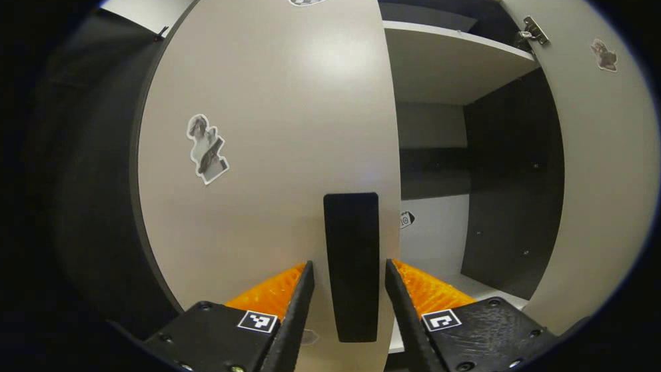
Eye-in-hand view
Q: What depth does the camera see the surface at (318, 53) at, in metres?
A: about 0.140 metres
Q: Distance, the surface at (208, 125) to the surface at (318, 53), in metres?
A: about 0.110 metres
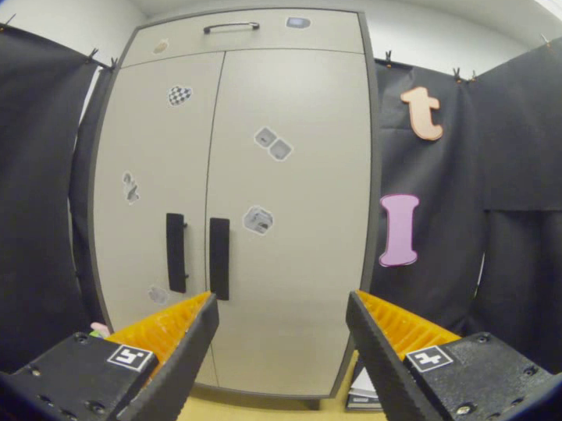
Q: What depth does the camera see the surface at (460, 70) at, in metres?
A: about 0.854 metres
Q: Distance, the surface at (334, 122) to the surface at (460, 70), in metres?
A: about 1.204 metres
